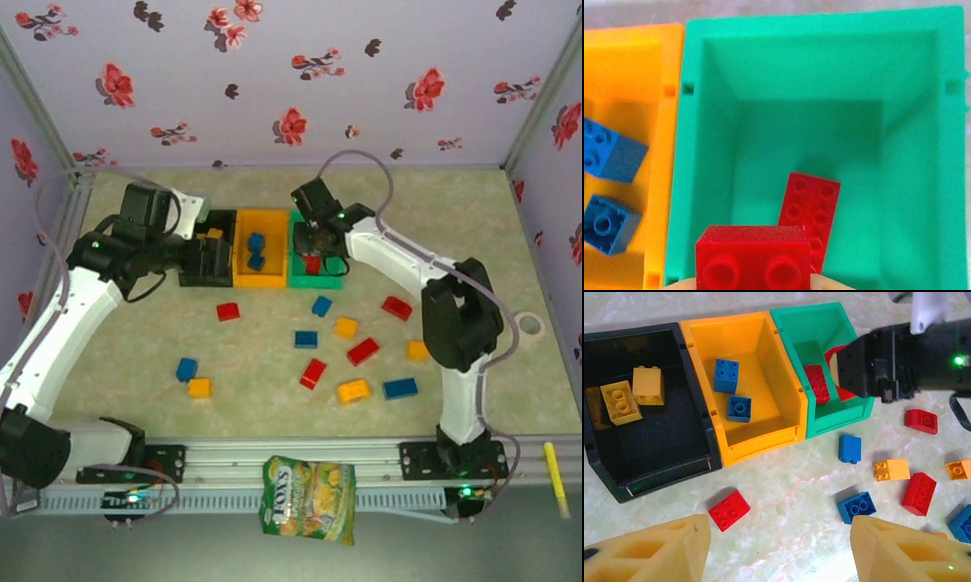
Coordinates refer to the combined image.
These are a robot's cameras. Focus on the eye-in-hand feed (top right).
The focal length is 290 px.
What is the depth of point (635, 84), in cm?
19.1
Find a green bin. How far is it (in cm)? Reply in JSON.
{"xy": [719, 111], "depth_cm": 16.2}
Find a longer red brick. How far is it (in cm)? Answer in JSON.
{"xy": [812, 211], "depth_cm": 17.2}
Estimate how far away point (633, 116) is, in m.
0.225
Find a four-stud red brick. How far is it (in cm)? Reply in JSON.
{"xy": [754, 285], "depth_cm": 7.5}
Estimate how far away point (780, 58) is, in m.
0.147
